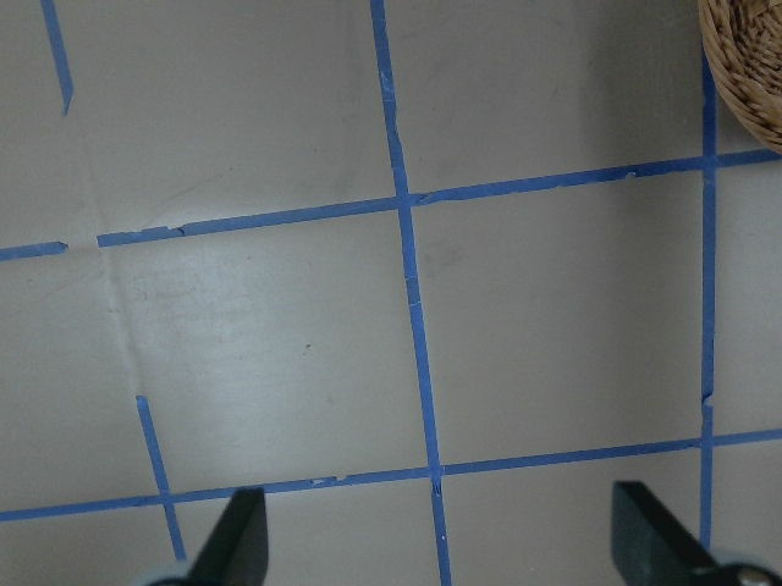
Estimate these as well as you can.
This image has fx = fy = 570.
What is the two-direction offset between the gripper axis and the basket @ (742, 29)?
Right 23.0 centimeters and up 21.8 centimeters.
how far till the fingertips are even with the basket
26.0 centimeters.
